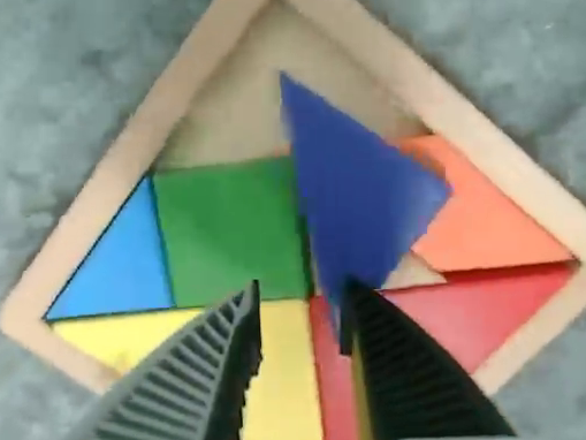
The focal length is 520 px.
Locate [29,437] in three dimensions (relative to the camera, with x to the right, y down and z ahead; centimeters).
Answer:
(-8.0, 6.6, 16.0)

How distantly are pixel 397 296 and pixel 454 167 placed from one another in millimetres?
36

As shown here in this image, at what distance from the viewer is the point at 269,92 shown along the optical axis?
128 millimetres

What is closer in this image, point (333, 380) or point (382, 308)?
point (382, 308)

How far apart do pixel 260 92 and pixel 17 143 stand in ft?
0.21

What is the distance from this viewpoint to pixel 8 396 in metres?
0.16

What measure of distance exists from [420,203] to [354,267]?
2.2 cm

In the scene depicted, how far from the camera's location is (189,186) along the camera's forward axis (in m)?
0.13

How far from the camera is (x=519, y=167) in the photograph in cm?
12.3

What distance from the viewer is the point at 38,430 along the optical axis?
159mm

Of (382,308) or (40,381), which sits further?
(40,381)

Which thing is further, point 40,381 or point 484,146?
point 40,381

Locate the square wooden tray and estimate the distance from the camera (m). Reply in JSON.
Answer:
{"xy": [523, 195], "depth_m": 0.125}

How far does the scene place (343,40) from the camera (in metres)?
0.12

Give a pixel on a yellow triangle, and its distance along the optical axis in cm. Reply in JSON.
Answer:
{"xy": [278, 394], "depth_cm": 14.2}

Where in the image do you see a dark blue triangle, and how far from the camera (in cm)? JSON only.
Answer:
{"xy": [357, 187], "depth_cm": 12.2}

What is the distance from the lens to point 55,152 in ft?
0.45

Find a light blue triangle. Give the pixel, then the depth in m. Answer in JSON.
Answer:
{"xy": [122, 267], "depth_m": 0.135}

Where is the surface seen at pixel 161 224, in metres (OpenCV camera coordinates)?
(-0.033, 0.001, 0.131)

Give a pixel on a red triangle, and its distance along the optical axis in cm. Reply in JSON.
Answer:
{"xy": [466, 321], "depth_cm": 13.3}

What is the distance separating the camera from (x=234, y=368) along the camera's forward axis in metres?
0.10

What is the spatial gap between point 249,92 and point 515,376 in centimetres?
10.9

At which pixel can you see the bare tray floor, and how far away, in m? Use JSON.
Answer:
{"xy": [231, 114], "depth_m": 0.130}
